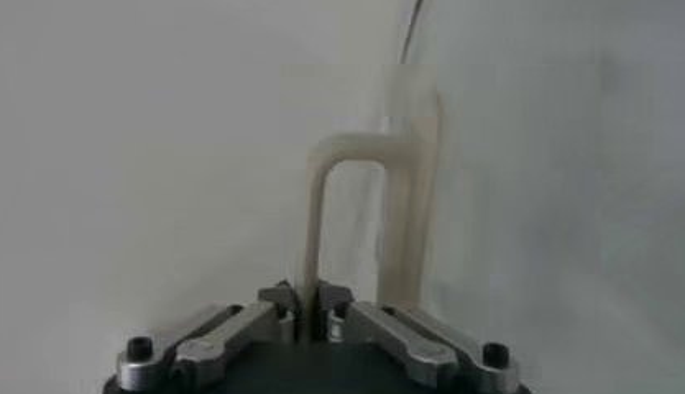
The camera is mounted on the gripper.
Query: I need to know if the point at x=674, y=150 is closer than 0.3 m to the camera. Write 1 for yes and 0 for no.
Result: 1
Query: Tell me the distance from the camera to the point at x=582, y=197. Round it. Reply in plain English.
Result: Somewhere near 0.25 m.
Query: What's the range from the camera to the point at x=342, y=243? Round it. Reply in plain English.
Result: Close to 0.54 m.
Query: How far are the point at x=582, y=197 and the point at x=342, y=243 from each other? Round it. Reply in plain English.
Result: Looks like 0.32 m.
